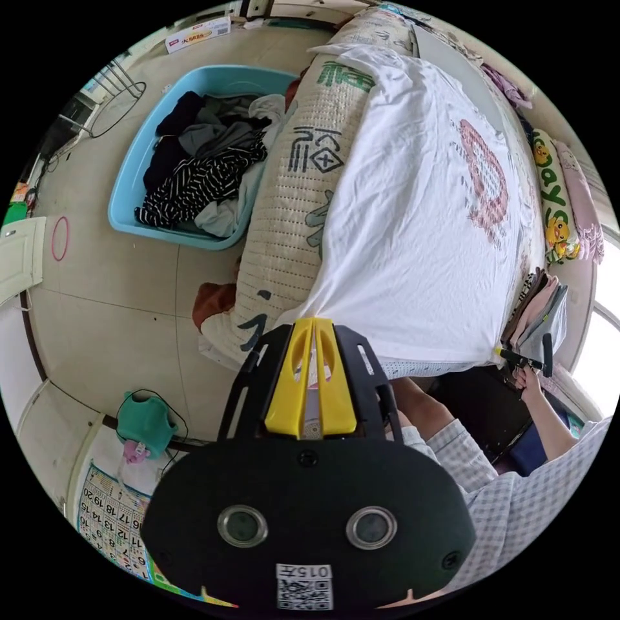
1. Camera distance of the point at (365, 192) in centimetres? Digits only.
18.3
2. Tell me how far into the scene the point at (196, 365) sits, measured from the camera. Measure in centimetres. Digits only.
74.7
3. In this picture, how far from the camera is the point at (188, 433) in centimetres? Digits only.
91.1
